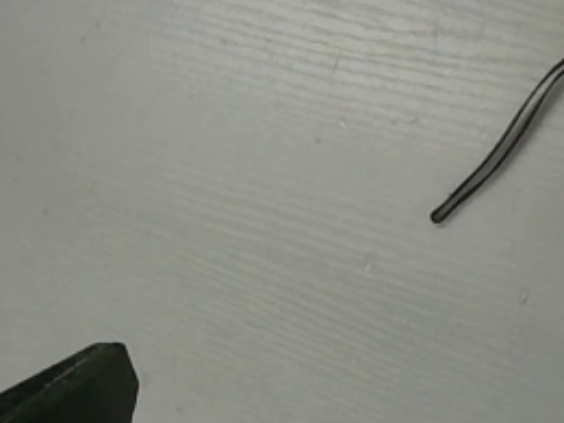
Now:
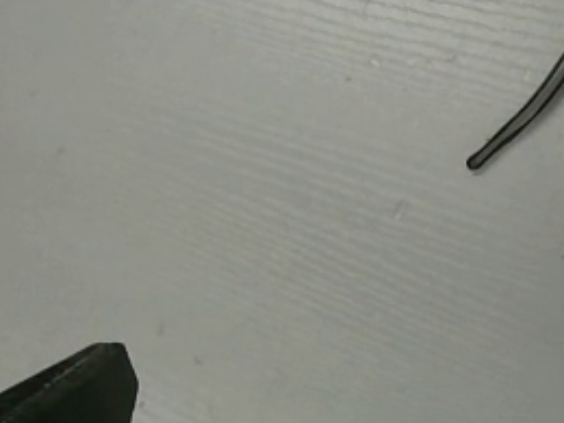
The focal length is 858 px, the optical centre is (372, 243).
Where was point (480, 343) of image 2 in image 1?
[447, 386]
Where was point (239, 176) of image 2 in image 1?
[217, 233]
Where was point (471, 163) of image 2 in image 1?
[435, 217]
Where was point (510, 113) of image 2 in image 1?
[470, 170]
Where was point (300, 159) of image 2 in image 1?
[274, 216]
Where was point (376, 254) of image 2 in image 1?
[348, 304]
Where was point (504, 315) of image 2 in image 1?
[469, 358]
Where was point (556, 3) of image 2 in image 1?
[509, 68]
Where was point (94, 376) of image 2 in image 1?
on the gripper
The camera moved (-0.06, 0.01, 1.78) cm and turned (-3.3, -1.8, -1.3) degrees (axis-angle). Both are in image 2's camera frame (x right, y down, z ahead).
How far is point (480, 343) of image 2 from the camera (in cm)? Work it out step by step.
Same point in image 1: (447, 386)
Lens distortion: small
With the camera's turn undone = (447, 386) rotated by (3.3, 1.8, 1.3) degrees = (471, 338)
Shift in x = 471 - 480 = -9 px, too small to triangulate
Depth by eye ≈ 26.5 cm
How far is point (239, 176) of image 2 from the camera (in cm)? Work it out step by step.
Same point in image 1: (217, 233)
Lens distortion: small
With the camera's turn undone = (217, 233) rotated by (3.3, 1.8, 1.3) degrees = (245, 180)
Shift in x = 245 - 239 = 6 px, too small to triangulate
Depth by eye ≈ 29.0 cm
